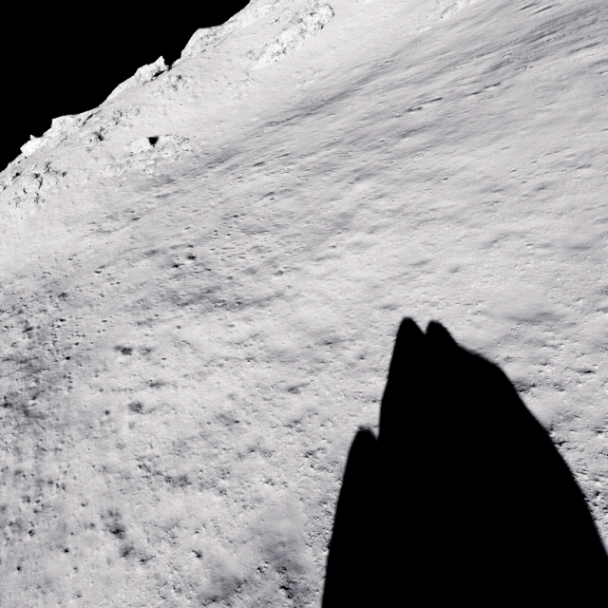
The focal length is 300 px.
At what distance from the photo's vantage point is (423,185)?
13.2 metres

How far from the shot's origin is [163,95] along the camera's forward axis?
40.8 m

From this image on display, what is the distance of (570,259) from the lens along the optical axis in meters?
8.28

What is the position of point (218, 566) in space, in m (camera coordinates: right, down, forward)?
(-1.97, 6.09, 7.05)

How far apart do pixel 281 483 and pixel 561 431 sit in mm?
6326

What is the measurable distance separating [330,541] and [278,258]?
35.3 ft

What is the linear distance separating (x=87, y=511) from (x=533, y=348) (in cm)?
1331

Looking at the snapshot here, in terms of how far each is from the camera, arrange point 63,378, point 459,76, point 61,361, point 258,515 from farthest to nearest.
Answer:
point 459,76
point 61,361
point 63,378
point 258,515

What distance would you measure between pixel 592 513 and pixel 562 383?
244cm

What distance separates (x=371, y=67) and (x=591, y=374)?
33747mm

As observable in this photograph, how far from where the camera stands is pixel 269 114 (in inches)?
1277

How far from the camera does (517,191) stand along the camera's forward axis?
10695 mm

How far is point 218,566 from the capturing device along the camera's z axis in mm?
7055

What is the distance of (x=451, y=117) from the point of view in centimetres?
1567

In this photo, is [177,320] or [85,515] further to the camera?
[177,320]

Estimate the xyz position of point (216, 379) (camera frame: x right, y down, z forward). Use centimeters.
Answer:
(-318, 273, 1100)

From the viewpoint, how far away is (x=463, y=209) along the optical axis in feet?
37.3

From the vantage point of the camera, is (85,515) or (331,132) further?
(331,132)

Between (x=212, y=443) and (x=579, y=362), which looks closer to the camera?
(x=579, y=362)

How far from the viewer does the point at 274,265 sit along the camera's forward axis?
1412 centimetres

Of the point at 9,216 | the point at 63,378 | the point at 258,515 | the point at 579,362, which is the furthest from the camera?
the point at 9,216

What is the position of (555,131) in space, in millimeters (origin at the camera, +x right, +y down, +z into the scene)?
(9596, -6585, 11609)

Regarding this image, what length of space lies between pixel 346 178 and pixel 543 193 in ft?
29.6
